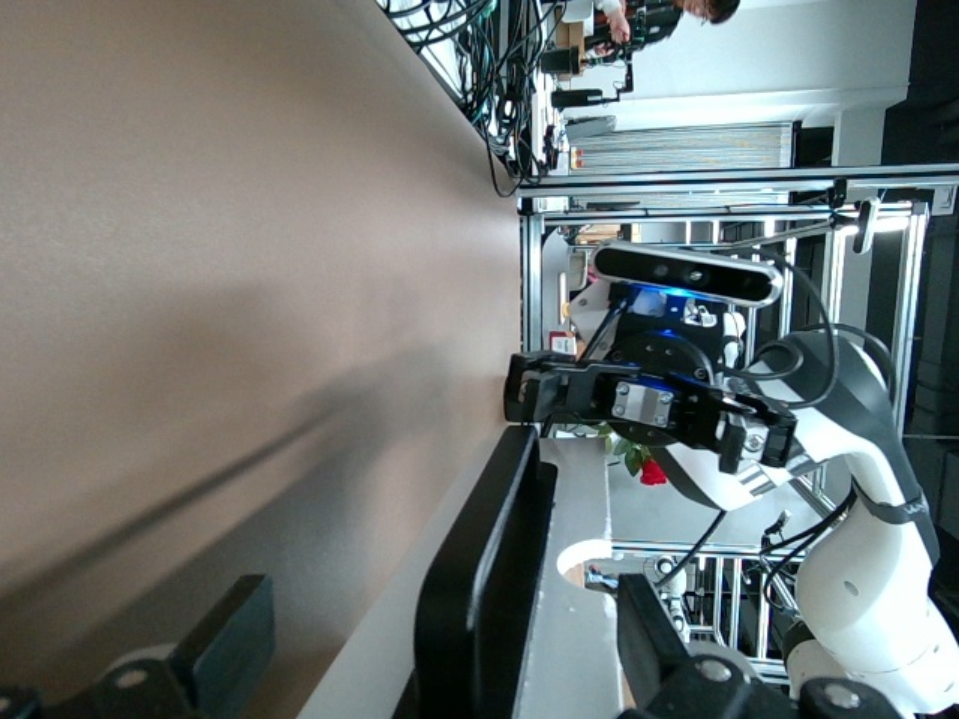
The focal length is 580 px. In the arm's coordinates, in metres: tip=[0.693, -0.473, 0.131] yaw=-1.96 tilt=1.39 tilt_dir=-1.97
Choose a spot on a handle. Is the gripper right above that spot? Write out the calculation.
Handle: pixel (483, 577)
Spot straight below the gripper: (43, 556)
Offset right in the image ≈ -0.019 m (as if seen from straight overhead; perspective puts the point's pixel right of the landing spot)
Offset up in the image ≈ 0.013 m (as if seen from straight overhead; perspective puts the point's pixel below the landing spot)
Image right, in the arm's axes = (cos(yaw), sin(yaw)) = (cos(-1.96), sin(-1.96)) = (-0.379, -0.925)
Image up, in the arm's axes = (-sin(yaw), cos(yaw)) = (0.925, -0.379)
Move = offset right · image right + offset up · image up = -0.019 · (-0.379, -0.925) + 0.013 · (0.925, -0.379) = (0.019, 0.013) m
Target = tip + move = (0.693, -0.473) + (0.019, 0.013) = (0.712, -0.460) m
Distance to move = √(0.019² + 0.013²) = 0.023 m
Lined up (within 0.02 m)? 0.023 ≥ 0.02, so no
